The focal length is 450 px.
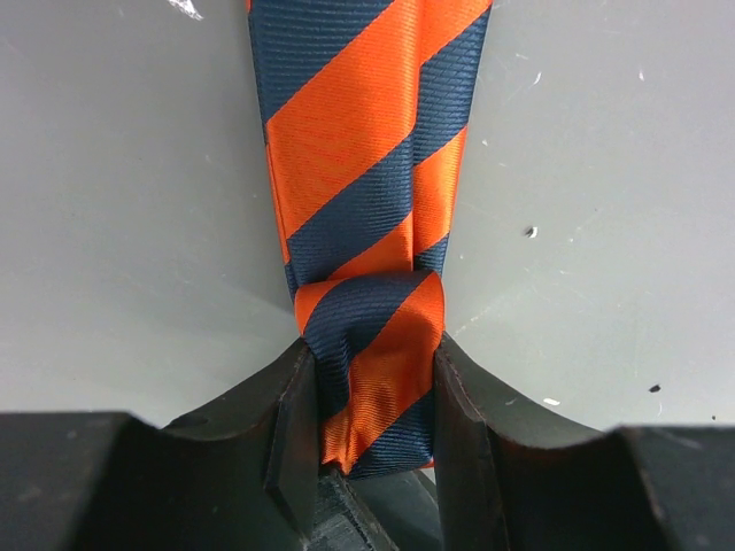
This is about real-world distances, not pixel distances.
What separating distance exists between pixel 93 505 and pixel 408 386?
0.311 feet

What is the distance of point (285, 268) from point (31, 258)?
0.229 ft

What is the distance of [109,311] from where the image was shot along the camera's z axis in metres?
0.14

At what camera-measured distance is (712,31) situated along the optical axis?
102 millimetres

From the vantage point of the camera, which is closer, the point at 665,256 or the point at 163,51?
the point at 163,51

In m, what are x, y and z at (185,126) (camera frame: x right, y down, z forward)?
(-0.044, -0.035, 0.104)

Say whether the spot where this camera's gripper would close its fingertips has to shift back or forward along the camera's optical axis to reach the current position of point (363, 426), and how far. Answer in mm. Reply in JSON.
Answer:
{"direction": "back", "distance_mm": 26}

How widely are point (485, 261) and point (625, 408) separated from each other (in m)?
0.12

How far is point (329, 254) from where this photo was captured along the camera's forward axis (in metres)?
0.12

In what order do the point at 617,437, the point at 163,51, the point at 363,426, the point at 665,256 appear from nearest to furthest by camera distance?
1. the point at 617,437
2. the point at 163,51
3. the point at 363,426
4. the point at 665,256

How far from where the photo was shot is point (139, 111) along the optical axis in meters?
0.10

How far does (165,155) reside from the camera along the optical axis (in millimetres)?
108

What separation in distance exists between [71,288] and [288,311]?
2.49 inches

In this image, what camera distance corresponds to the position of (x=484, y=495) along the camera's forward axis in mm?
63

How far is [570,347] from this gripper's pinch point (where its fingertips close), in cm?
7.5

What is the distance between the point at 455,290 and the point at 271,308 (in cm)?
5.9

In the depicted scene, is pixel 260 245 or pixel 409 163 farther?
pixel 260 245

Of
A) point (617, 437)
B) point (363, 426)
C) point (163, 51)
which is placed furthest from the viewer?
point (363, 426)

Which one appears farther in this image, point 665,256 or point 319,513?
point 665,256

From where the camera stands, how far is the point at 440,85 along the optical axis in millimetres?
97

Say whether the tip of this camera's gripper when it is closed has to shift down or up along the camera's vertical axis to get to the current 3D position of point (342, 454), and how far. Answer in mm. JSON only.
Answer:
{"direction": "down", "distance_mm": 31}

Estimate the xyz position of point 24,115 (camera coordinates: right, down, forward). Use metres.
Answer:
(-0.078, -0.036, 0.100)

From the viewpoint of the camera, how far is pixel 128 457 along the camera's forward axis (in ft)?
0.12

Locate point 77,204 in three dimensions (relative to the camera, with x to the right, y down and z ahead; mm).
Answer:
(-76, -18, 114)

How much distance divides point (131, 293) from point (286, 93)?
7.9 centimetres

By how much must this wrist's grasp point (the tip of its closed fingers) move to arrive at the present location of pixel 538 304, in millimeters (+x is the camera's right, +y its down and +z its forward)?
(55, -9, 3)

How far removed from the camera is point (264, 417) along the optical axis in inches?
2.93
